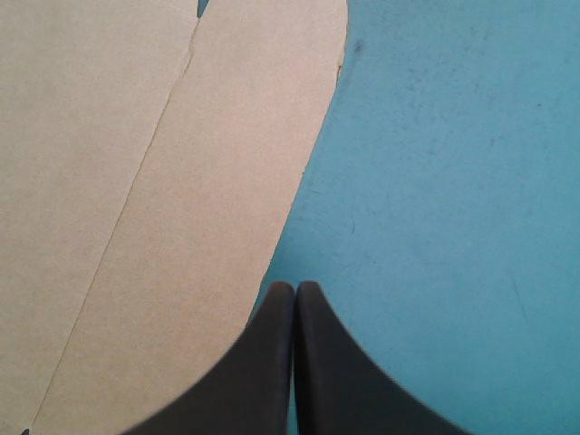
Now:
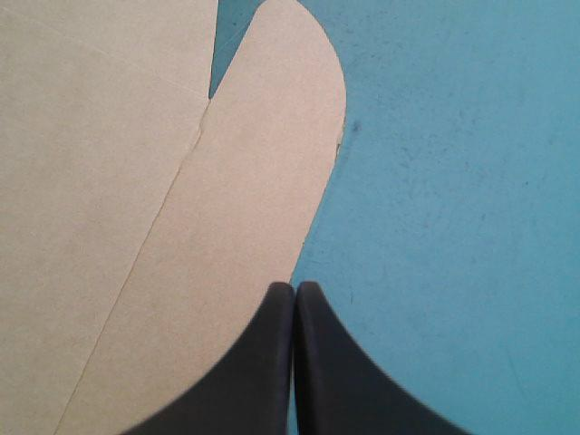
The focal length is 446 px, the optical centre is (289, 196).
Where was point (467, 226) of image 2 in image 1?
[475, 151]
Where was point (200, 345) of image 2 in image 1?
[200, 277]
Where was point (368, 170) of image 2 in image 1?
[371, 94]
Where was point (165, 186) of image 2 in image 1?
[155, 114]
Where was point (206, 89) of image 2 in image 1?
[194, 6]
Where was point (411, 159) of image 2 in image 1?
[418, 81]
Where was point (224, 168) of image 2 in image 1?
[217, 94]
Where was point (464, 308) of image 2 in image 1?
[469, 236]
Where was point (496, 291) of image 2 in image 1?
[502, 218]
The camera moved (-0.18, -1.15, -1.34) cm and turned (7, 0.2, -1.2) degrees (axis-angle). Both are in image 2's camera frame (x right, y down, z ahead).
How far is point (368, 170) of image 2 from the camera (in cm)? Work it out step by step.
Same point in image 1: (371, 94)
Lens distortion: small
Without the rotation = (371, 94) rotated by (-7, -0.2, 1.2) degrees = (369, 152)
Disparity in y = 152 - 170 = -18 px
Pixels from centre = 152 - 196 = -44 px
Depth = (focal length * move down - pixels from centre * move ahead) / disparity = (446 * (-1.15) - (-44) * (-1.34)) / (-18) = (-512.9 - 58.96) / (-18) = -571.86 / (-18) = 31.8 cm
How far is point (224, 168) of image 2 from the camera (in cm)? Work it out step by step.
Same point in image 1: (217, 94)
Lens distortion: small
Without the rotation = (217, 94) rotated by (-7, -0.2, 1.2) degrees = (218, 149)
Disparity in y = 149 - 168 = -19 px
Pixels from centre = 149 - 196 = -47 px
Depth = (focal length * move down - pixels from centre * move ahead) / disparity = (446 * (-1.15) - (-47) * (-1.34)) / (-19) = (-512.9 - 62.98) / (-19) = -575.88 / (-19) = 30.3 cm
